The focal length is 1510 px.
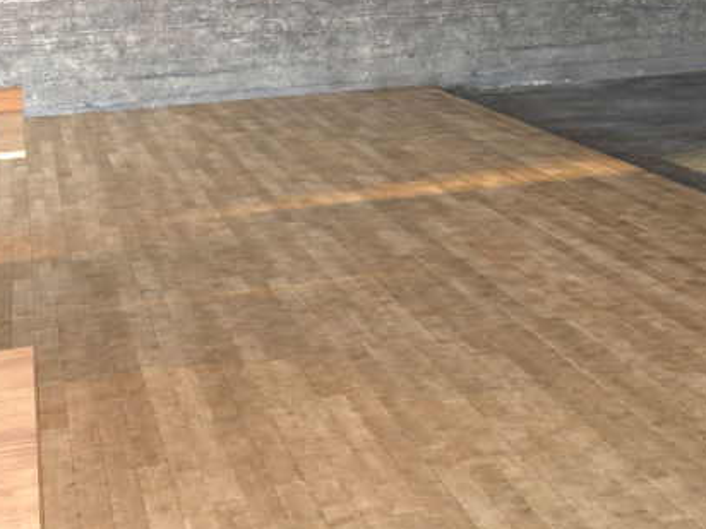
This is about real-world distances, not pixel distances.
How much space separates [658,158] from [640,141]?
2.08ft

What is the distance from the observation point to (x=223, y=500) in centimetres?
388

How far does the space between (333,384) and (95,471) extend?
0.84 meters

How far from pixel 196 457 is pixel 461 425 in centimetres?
71

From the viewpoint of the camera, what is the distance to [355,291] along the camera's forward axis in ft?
18.8

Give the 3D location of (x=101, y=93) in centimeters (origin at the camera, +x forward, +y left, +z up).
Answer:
(1145, 187, 128)

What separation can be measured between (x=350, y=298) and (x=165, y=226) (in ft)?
5.72

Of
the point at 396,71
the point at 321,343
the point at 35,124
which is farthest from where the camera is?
the point at 396,71

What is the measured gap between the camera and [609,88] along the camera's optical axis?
1168 cm

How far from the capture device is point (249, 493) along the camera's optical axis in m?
3.90

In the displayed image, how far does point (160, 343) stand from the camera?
526cm

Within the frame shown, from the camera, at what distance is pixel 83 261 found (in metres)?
6.56

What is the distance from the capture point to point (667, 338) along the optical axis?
4.89 meters

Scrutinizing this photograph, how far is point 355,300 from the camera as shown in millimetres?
5624

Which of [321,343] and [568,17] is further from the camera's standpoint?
[568,17]

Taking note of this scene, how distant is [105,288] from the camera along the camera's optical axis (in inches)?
239

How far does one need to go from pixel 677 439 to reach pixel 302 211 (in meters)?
3.51

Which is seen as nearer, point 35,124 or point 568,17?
point 35,124

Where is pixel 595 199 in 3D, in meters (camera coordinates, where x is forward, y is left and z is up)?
(7.11, -1.14, 0.30)

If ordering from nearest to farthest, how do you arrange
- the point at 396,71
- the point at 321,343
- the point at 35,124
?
the point at 321,343, the point at 35,124, the point at 396,71

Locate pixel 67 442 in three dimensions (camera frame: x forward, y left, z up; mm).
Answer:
(4377, 771, -469)

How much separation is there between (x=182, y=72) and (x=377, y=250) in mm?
5530
